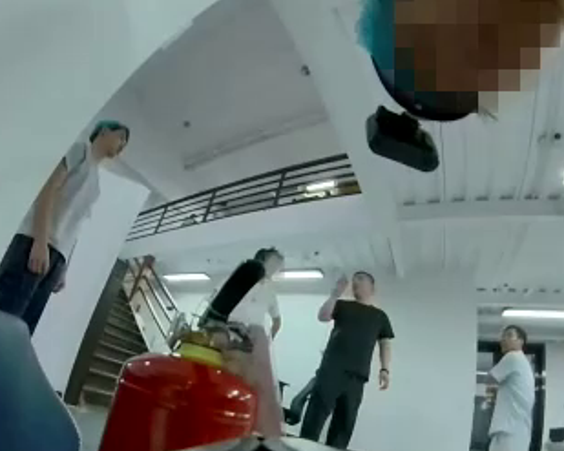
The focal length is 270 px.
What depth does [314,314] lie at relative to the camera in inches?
140.02

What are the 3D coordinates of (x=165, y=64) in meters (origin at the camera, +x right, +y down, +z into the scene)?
(-1.977, -2.955, 4.604)

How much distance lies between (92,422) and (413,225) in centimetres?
303.7

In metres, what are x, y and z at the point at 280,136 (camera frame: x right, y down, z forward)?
(-0.026, -1.765, 5.542)

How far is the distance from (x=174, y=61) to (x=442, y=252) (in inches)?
200.67

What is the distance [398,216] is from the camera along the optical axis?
8.401ft

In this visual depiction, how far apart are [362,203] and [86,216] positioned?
2.407 m

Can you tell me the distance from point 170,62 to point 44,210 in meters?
4.728

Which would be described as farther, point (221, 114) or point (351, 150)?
point (221, 114)

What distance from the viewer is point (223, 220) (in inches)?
148.40

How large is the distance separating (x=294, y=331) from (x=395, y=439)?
184.9 cm

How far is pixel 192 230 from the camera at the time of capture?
3.992m

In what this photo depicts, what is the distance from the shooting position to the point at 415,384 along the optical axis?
2.534 m

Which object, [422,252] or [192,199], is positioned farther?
[192,199]

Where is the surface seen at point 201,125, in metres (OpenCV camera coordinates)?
(-1.597, -2.107, 5.624)

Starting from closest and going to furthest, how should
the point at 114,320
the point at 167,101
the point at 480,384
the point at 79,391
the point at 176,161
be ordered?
the point at 79,391
the point at 114,320
the point at 480,384
the point at 167,101
the point at 176,161

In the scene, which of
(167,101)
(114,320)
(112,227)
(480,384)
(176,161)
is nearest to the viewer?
(112,227)

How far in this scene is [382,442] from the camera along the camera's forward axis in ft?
7.426

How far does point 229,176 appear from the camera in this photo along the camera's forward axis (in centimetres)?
664.3

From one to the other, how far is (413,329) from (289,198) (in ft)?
7.549

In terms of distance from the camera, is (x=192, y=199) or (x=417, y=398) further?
(x=192, y=199)

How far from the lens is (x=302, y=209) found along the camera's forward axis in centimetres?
318.6

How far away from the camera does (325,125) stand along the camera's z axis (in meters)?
5.106
